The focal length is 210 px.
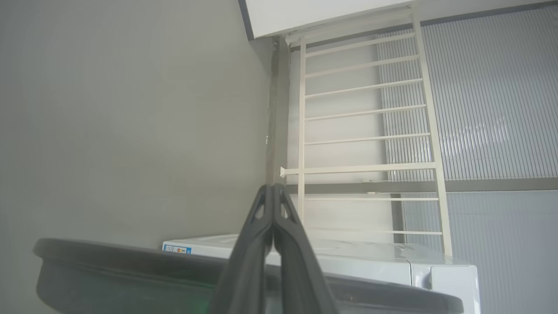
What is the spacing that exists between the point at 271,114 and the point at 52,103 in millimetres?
1008

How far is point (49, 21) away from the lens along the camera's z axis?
1.350 ft

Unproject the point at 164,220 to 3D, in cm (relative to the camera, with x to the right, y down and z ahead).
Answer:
(-35.1, 20.4, 64.2)

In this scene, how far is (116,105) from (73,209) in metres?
0.27

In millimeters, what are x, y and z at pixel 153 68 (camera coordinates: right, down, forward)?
(-394, -267, 650)

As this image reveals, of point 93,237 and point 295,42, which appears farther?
point 295,42

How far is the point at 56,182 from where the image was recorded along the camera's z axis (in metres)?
0.41

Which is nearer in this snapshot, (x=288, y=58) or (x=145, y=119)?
(x=145, y=119)

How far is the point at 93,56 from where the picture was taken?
0.49 m

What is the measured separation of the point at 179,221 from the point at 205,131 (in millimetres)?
344

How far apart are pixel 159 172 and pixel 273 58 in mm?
1166

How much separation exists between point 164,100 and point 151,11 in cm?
29.1

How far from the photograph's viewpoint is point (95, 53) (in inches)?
19.57

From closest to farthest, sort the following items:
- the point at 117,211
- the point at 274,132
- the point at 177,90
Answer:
1. the point at 117,211
2. the point at 177,90
3. the point at 274,132

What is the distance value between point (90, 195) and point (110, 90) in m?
0.26

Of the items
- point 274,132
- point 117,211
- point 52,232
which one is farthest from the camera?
point 274,132

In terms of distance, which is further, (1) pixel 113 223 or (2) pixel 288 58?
(2) pixel 288 58

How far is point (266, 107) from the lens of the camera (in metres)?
1.38

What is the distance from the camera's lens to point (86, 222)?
0.46 metres

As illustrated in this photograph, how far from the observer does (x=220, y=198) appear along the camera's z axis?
880mm

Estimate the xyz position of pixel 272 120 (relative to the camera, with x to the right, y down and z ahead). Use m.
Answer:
(-0.041, -0.202, 1.308)

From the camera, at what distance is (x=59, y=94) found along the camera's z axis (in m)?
0.43

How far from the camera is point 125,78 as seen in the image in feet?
1.86
